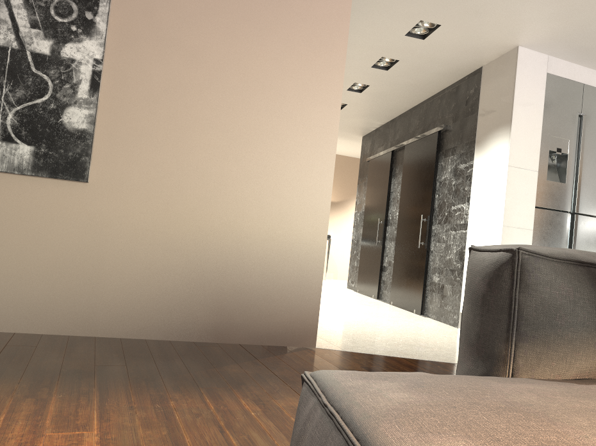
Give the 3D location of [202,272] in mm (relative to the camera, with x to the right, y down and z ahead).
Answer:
(-555, 296, 3431)

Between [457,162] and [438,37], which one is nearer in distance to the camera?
[438,37]

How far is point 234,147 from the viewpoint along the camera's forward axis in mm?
3475

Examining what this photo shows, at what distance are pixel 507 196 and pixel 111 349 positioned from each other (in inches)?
126

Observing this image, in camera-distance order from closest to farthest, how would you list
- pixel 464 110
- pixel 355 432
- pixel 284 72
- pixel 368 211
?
1. pixel 355 432
2. pixel 284 72
3. pixel 464 110
4. pixel 368 211

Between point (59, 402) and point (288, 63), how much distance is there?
2.31 metres

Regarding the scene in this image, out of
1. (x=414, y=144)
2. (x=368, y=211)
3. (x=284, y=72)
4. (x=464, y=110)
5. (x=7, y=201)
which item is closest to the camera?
(x=7, y=201)

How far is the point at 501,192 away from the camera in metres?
4.61

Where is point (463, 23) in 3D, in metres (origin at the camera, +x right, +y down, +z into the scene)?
(1.31, -1.58, 4.33)

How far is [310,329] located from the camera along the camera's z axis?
3.53m

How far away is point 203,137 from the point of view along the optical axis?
11.3 feet

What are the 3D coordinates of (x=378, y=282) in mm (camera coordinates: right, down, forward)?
(1070, 794, 7441)

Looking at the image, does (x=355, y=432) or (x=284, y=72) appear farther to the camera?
(x=284, y=72)

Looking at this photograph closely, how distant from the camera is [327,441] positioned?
86cm

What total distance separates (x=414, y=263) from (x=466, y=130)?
5.42ft

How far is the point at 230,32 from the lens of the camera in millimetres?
3485

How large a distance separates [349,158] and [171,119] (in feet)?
26.8

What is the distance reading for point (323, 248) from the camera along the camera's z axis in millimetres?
3554

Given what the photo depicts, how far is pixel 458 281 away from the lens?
5200mm

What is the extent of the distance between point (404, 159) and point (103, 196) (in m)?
4.41

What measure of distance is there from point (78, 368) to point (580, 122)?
4.45m

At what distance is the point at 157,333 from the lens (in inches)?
133

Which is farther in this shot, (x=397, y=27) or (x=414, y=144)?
(x=414, y=144)
